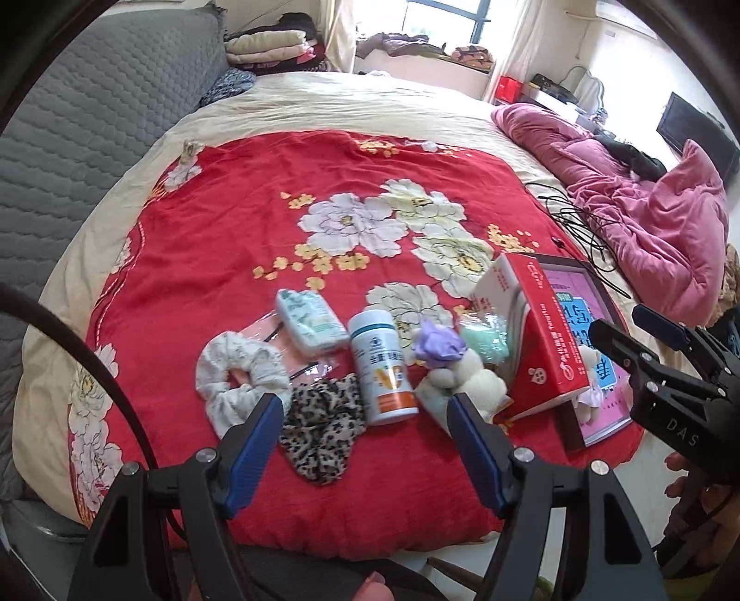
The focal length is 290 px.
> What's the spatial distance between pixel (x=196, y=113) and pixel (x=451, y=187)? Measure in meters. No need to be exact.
0.96 meters
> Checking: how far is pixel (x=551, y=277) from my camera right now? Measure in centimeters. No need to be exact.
42 centimeters
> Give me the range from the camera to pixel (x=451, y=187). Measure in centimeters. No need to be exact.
52 centimeters
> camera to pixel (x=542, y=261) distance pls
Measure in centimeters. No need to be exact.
41 centimeters
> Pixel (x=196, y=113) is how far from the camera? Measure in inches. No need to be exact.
27 inches
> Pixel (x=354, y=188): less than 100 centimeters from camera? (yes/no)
Yes
